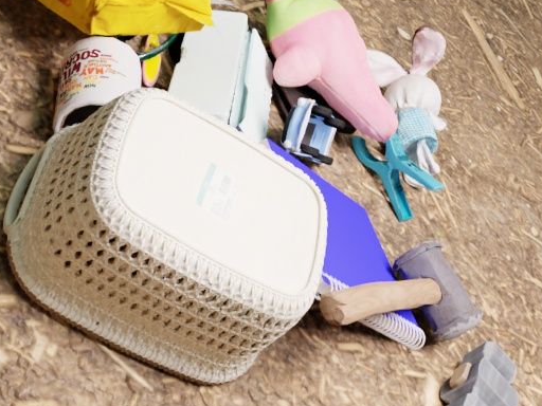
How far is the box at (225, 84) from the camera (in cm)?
103.5
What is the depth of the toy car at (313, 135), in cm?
104.1
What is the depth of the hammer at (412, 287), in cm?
89.3
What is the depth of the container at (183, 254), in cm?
78.0
